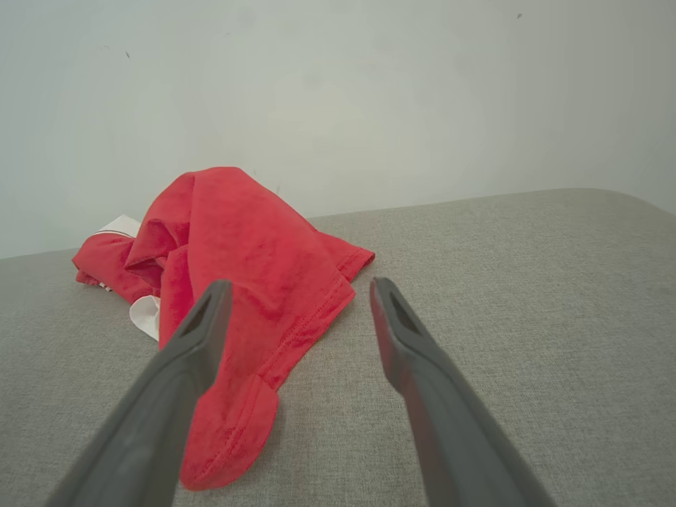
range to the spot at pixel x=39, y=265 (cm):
43.6
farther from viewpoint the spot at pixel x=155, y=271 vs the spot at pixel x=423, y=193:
spot at pixel x=423, y=193
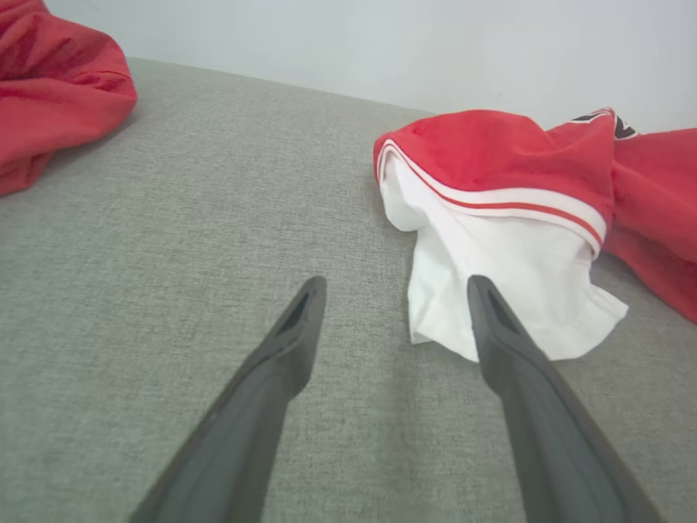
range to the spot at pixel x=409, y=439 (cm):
13.2
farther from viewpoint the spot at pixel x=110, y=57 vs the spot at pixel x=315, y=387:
spot at pixel x=110, y=57
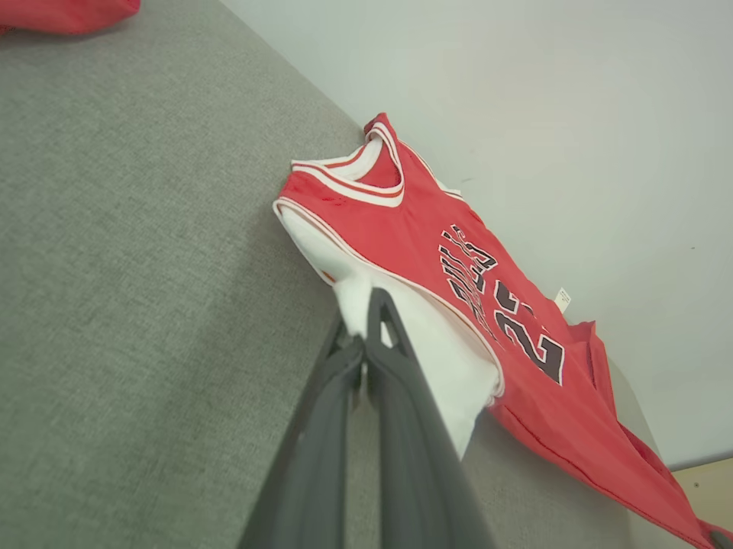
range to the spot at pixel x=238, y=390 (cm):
15.8
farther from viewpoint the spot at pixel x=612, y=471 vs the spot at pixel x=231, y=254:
spot at pixel x=612, y=471
